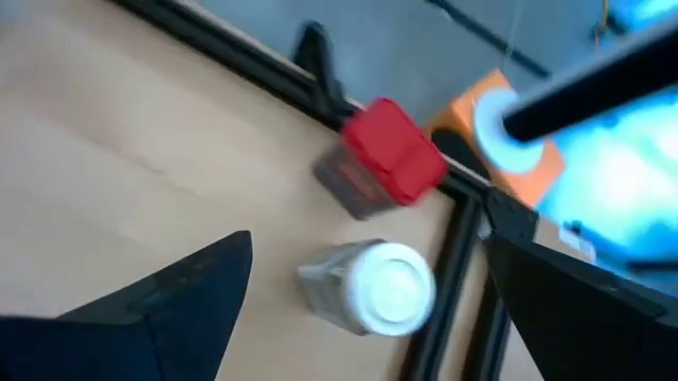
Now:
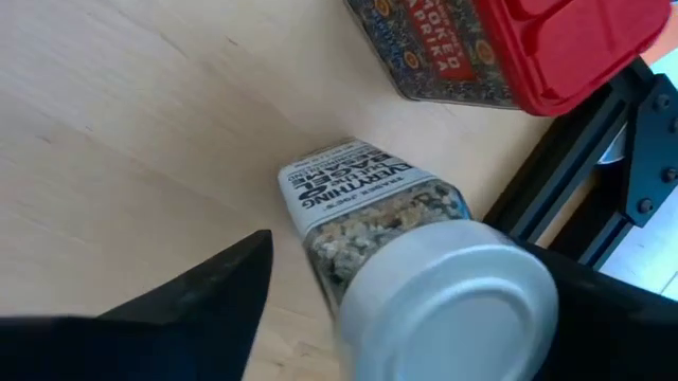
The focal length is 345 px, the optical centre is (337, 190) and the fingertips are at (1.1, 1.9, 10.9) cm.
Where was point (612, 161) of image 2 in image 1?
[487, 234]
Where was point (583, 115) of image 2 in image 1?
[459, 213]
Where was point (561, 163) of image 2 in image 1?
[458, 240]
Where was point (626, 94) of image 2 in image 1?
[478, 198]
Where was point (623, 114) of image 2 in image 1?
[481, 209]
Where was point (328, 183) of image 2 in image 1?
[328, 258]
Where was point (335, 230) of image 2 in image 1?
[334, 265]
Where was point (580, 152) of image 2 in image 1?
[465, 231]
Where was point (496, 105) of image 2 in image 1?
[396, 208]
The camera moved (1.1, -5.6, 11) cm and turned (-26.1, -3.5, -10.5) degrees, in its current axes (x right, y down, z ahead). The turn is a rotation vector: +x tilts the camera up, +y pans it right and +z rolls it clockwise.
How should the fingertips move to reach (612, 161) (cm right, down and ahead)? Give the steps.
Match in image 1: (487, 234)
Lens distortion: small
Without the rotation = (487, 234) rotated by (26.1, 3.5, 10.5) degrees = (522, 104)
Parallax in x = 522 - 612 = -90 px
Pixels from centre = 522 - 337 = 185 px
Depth = (focal length · move right - pixels from centre · move ahead) / parallax = (345 · 1.1 - 185 · 11) / (-90) = (379.5 - 2035) / (-90) = -1655.5 / (-90) = 18.4 cm
Right of the camera ≈ 14.9 cm
Down from the camera ≈ -1.6 cm
Offset = (right, down, depth) - fingertips = (14.9, -1.6, 18.4) - (1.1, 1.9, 10.9) = (13.8, -3.5, 7.5) cm
Between the fingers? no
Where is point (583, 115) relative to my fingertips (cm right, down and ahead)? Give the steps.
Match in image 1: (459, 213)
Lens distortion: small
Without the rotation = (459, 213) rotated by (26.1, 3.5, 10.5) degrees = (500, 75)
Parallax in x = 500 - 583 = -83 px
Pixels from centre = 500 - 337 = 163 px
Depth = (focal length · move right - pixels from centre · move ahead) / parallax = (345 · 1.1 - 163 · 11) / (-83) = (379.5 - 1793) / (-83) = -1413.5 / (-83) = 17.0 cm
Right of the camera ≈ 12.3 cm
Down from the camera ≈ -3.7 cm
Offset = (right, down, depth) - fingertips = (12.3, -3.7, 17.0) - (1.1, 1.9, 10.9) = (11.2, -5.6, 6.1) cm
Between the fingers? no
